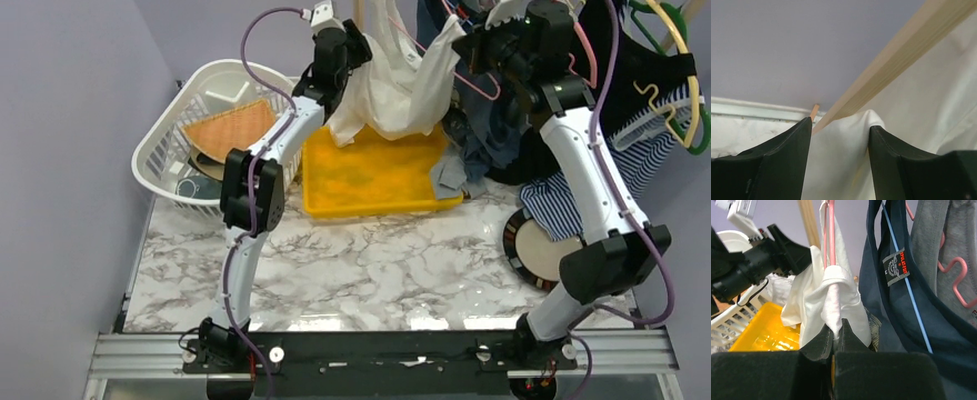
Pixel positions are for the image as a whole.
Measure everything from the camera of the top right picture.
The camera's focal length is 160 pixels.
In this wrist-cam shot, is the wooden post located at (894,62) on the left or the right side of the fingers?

right

